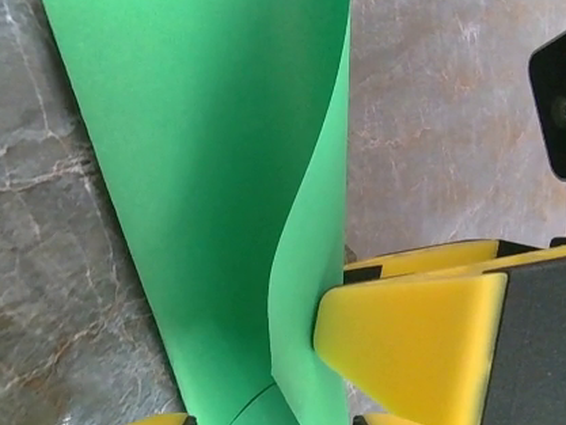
Prompt: Can you measure point column 16, row 375 to point column 246, row 141? Answer in inches.
Response: 2.6

Prompt: Looking at this photo, what's the depth of point column 135, row 109? Answer in inches.
Response: 4.0

Prompt: Which is closer to where the photo was taken from, point column 356, row 276 or point column 246, row 141?
Response: point column 246, row 141

Prompt: Is it the case that point column 16, row 375 is closer to the camera than point column 303, row 201? Reply YES or NO.
Response: YES.

Prompt: what's the real distance point column 411, row 185 to point column 456, row 318
Answer in inches.
Response: 4.9

Prompt: From where this photo was taken, how far away is point column 456, row 318? Answer in inches.
Response: 3.8

